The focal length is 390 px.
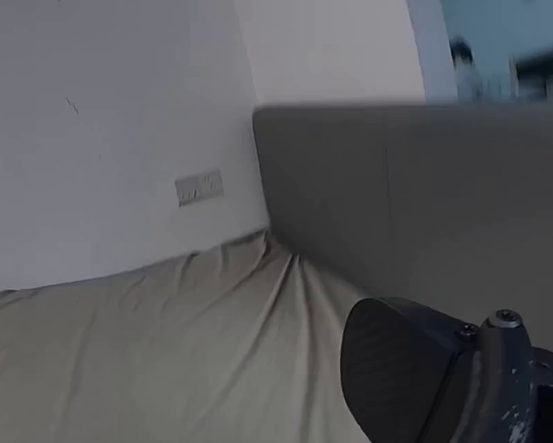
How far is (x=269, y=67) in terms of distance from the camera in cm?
137.7

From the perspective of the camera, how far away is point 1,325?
0.984 metres

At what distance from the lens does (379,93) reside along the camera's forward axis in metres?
0.957

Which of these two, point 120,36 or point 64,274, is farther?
point 64,274

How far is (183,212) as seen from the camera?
1.434m

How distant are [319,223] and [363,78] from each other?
0.495 meters

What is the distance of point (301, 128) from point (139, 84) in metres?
0.584

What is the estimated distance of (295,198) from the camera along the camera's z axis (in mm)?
1436

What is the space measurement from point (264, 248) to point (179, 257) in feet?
1.019

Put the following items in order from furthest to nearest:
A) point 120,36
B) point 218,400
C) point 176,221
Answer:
point 176,221, point 120,36, point 218,400

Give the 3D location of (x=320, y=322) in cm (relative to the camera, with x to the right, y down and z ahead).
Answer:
(12.0, 25.2, 99.5)

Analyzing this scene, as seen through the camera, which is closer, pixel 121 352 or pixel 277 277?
pixel 121 352

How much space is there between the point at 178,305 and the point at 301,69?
853 millimetres

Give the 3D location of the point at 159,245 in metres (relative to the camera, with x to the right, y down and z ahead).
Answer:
(-0.429, 0.099, 1.438)

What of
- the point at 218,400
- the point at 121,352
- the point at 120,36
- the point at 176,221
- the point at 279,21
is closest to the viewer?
the point at 218,400

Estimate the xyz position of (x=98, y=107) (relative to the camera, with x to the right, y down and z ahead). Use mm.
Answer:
(-608, -386, 1206)

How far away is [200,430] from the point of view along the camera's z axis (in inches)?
27.44

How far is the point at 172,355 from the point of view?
2.994ft

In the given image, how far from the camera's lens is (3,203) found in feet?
3.837

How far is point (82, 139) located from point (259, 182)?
27.03 inches

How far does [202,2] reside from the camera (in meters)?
1.242

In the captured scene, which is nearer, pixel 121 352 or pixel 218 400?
pixel 218 400

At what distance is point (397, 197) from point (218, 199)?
765mm
